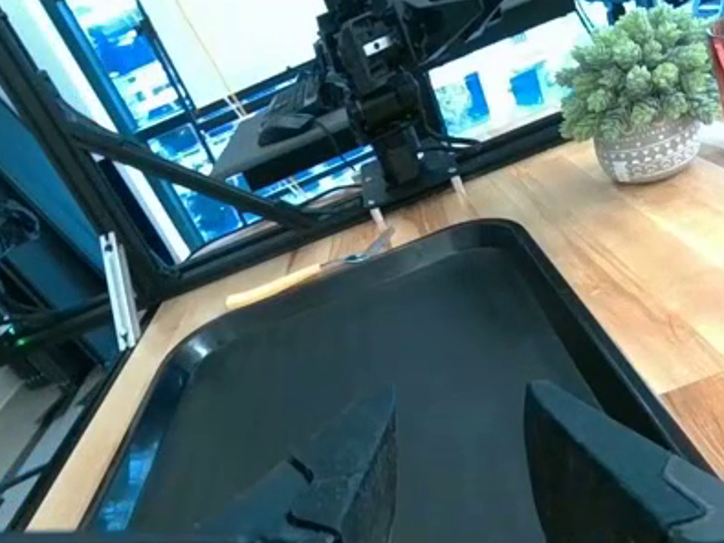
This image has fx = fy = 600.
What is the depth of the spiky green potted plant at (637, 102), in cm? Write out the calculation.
Physical span ≈ 14.4 cm
Edge pixels: (623, 17), (650, 180)
Apparent span = √((650 − 623)² + (180 − 17)²) = 165 px
Distance from the camera = focal length × physical span / apparent span = 600 × 14.4 / 165 = 52.4 cm
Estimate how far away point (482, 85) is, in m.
3.180
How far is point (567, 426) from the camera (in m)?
0.086
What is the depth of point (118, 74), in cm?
321.2
